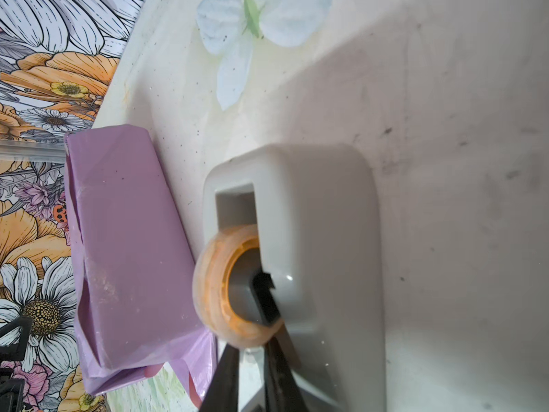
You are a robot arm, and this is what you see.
Between pixel <443, 153> and the orange tape roll at <213, 285>, what's the distance? A rough figure will do. Tell me briefly. Answer: About 0.09 meters.
Please verify whether the lens is less than 0.038 meters from the orange tape roll at <213, 285>. Write 1 for yes and 0 for no. Answer: 0
how far away is pixel <156, 202> from the camera in this shot
A rough figure will do. Tell me briefly. Answer: 0.20 meters or so.
Is pixel <419, 304> at a shallower depth than pixel <27, 118>? Write 1 for yes and 0 for no. Answer: 1
Is pixel <406, 253> set back farther from the camera than pixel <119, 143>? Write 1 for yes and 0 for no. Answer: 0
camera to pixel <443, 153> distance pls
A rough figure will do. Tell me briefly. Answer: Looks like 0.08 meters.
In this picture, how far from the camera is pixel <287, 288>? A rough figure will do. Tell me briefly. Answer: 0.07 meters, roughly.
Distance from pixel <419, 304> to pixel <287, 288>? A rough figure will do. Tell me briefly. Answer: 0.05 meters
